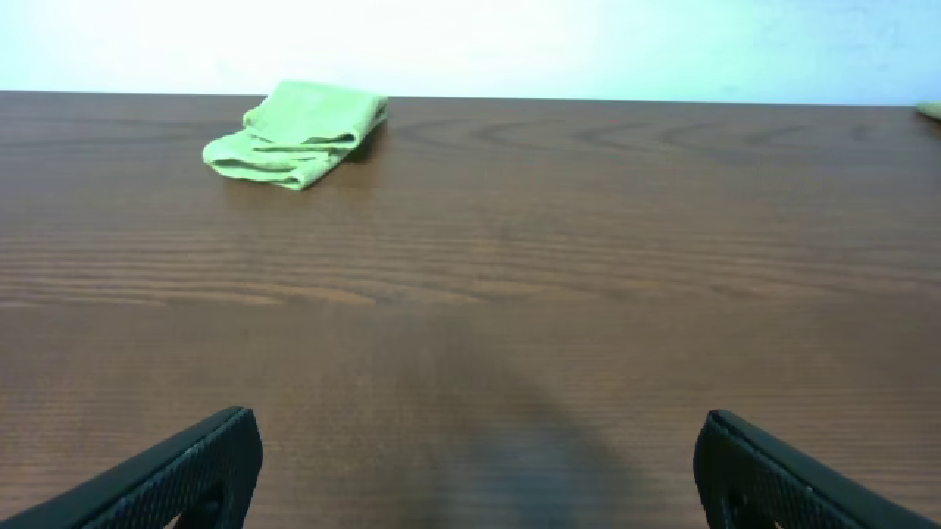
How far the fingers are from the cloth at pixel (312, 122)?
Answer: My estimate: 425 mm.
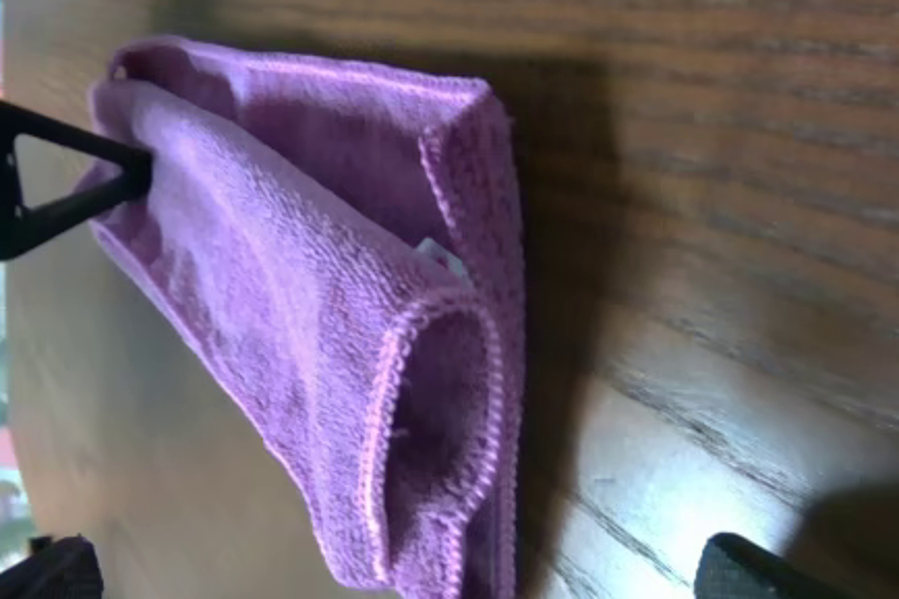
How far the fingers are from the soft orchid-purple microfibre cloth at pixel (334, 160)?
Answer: My estimate: 123 mm.
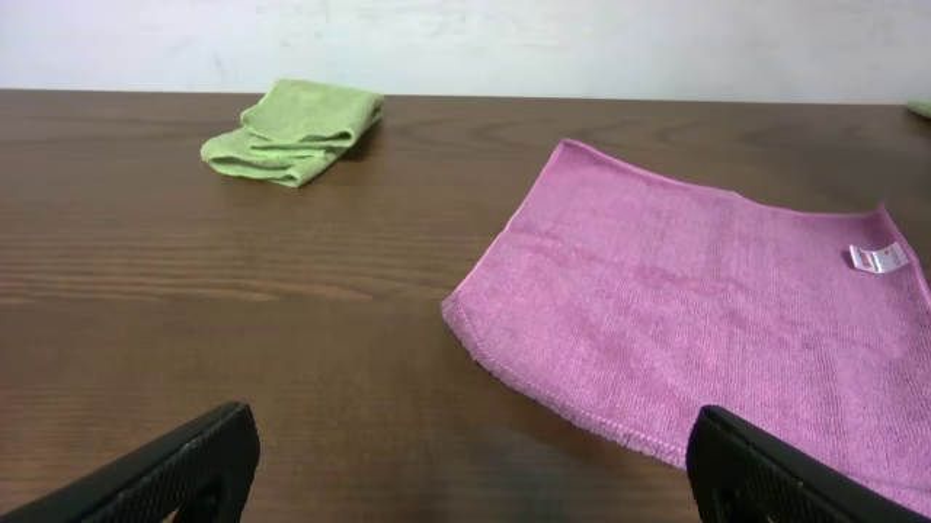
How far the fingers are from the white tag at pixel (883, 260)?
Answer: My estimate: 435 mm.
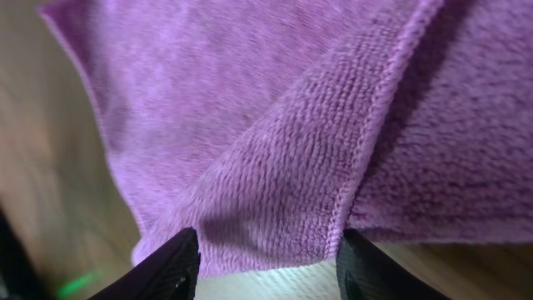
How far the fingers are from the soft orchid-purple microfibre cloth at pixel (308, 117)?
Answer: My estimate: 48 mm.
